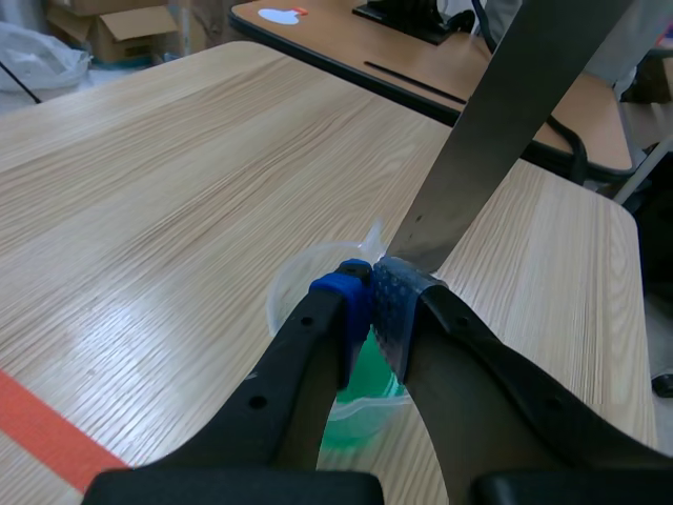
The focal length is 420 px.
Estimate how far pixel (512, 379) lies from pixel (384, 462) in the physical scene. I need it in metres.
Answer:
0.194 metres
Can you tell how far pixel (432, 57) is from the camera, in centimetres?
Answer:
74.3 centimetres
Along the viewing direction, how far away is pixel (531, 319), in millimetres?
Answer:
347 millimetres
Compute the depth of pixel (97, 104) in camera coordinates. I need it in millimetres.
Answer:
426 millimetres
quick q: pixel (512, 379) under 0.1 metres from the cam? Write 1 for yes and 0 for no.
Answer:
1
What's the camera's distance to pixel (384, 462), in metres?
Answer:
0.239 metres
